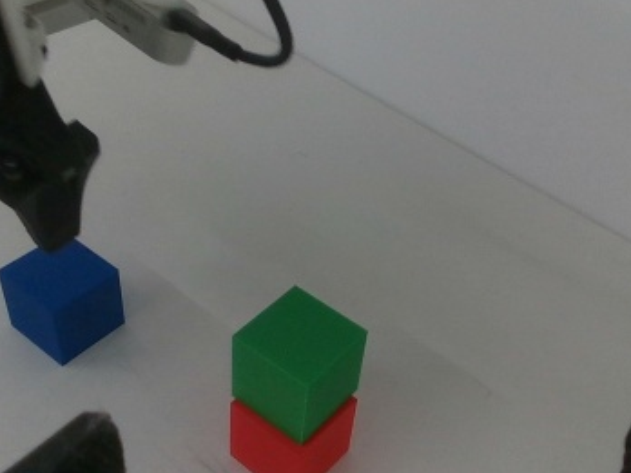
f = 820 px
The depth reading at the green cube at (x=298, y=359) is 40cm.
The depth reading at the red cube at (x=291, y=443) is 44cm.
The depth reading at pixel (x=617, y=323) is 59cm.
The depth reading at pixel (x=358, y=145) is 71cm.
